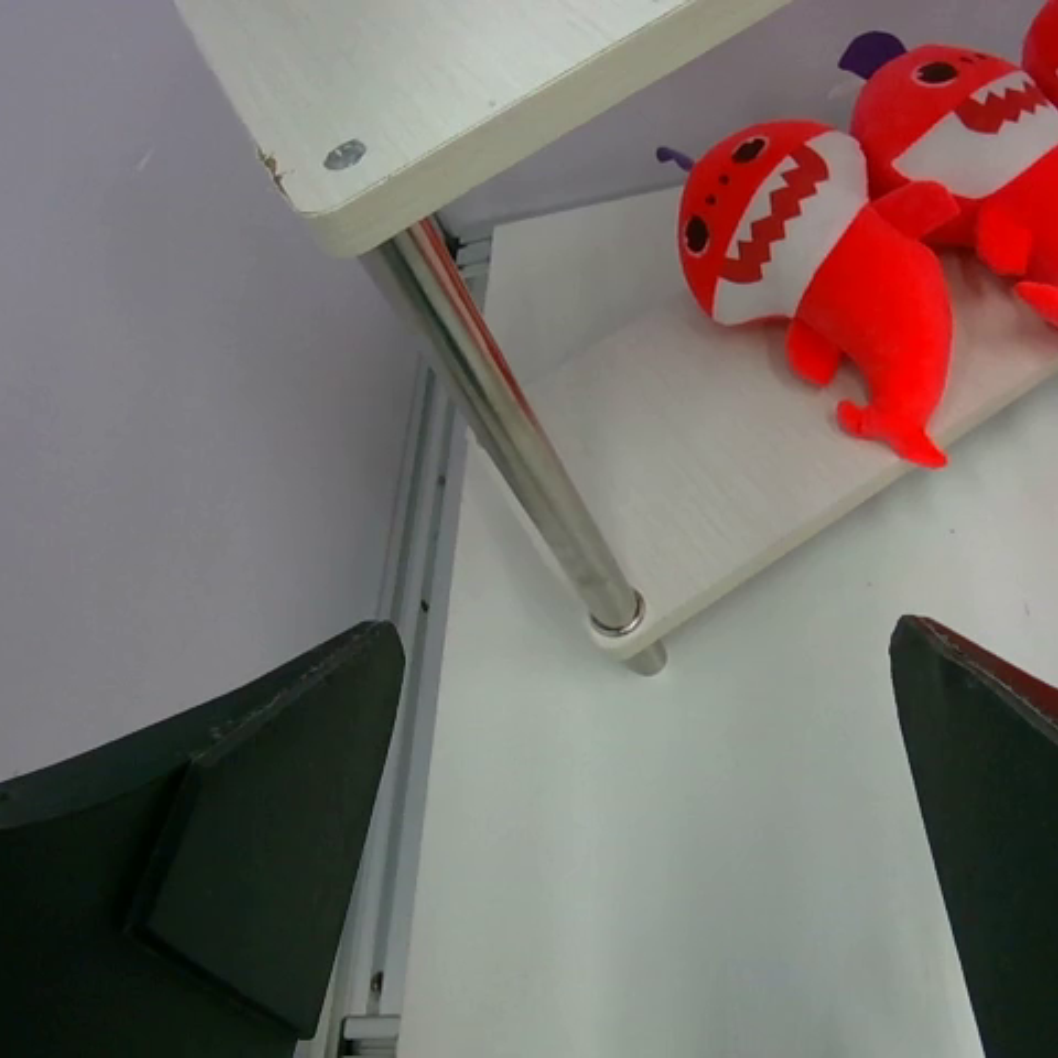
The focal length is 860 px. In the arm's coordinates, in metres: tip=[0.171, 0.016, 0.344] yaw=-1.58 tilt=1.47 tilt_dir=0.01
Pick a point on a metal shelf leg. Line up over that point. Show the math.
Metal shelf leg: at (413, 270)
Spot straight below the gripper: (811, 940)
Gap right in the picture ≈ -0.073 m
Gap up in the picture ≈ 0.135 m
Picture right, in the arm's axes = (cos(yaw), sin(yaw)) = (cos(-1.58), sin(-1.58)) = (-0.009, -1.000)
Picture up, in the arm's axes = (-sin(yaw), cos(yaw)) = (1.000, -0.009)
Move = gap right · picture right + gap up · picture up = -0.073 · (-0.009, -1.000) + 0.135 · (1.000, -0.009) = (0.136, 0.072) m
New position = tip + move = (0.171, 0.016) + (0.136, 0.072) = (0.307, 0.088) m
Length of the move = √(0.136² + 0.072²) = 0.154 m
Lined up before moving (within 0.02 m)? 0.154 ≥ 0.02, so no
